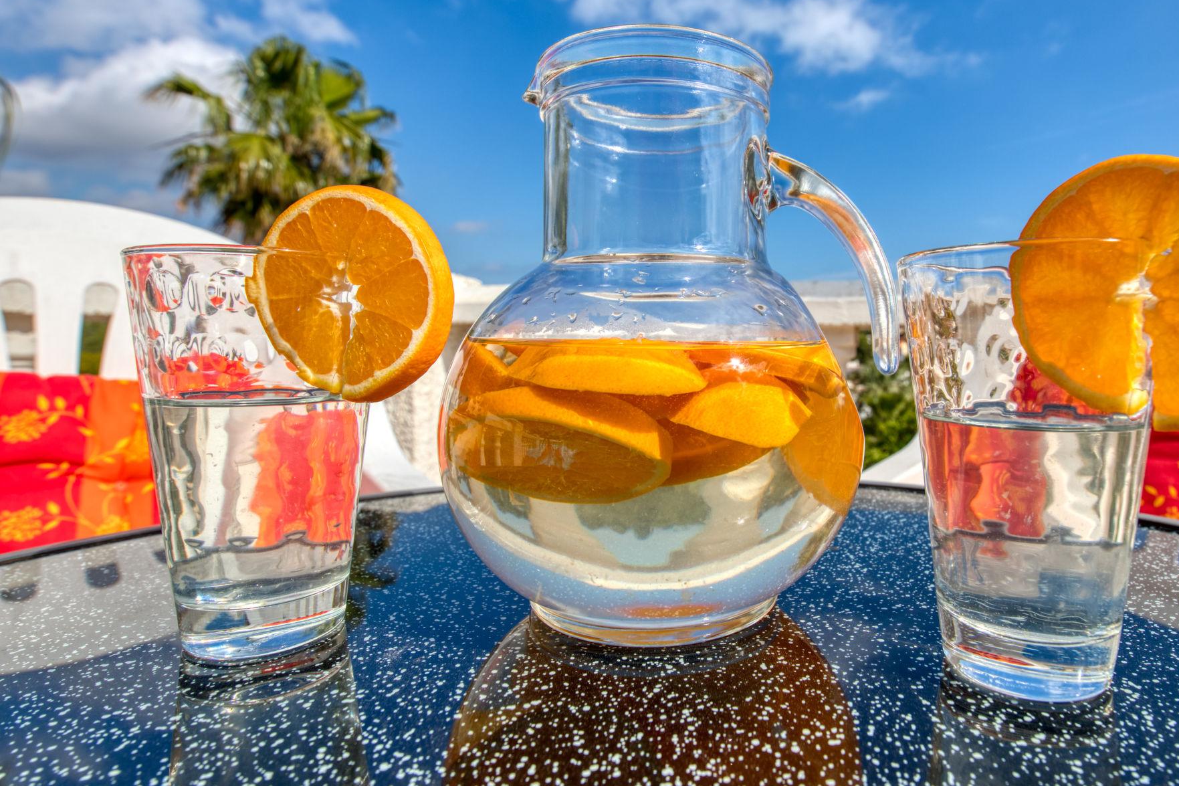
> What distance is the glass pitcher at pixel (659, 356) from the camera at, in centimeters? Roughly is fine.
26 centimeters.
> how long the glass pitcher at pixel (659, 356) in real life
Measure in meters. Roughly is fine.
0.20 meters.
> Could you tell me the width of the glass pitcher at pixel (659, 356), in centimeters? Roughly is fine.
14 centimeters.
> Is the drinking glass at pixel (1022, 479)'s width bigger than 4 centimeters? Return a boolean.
True
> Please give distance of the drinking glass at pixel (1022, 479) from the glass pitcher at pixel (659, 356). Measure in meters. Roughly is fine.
0.11 meters.
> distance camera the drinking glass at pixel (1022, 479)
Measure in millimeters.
256 millimeters.
